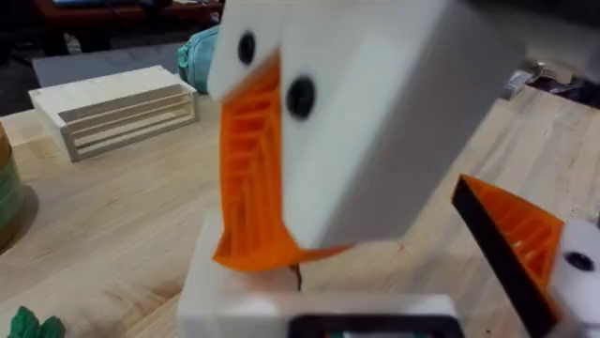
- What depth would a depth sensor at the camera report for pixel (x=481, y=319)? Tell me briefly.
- Around 32.0 cm.
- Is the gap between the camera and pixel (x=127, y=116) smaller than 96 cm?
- yes
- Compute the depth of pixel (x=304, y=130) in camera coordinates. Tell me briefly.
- Looks like 8.8 cm.
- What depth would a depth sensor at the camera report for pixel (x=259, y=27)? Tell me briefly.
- Estimated at 11.5 cm.
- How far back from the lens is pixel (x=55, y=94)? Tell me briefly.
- Estimated at 45.0 cm.
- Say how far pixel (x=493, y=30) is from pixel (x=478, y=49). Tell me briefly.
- Looks like 0.4 cm.
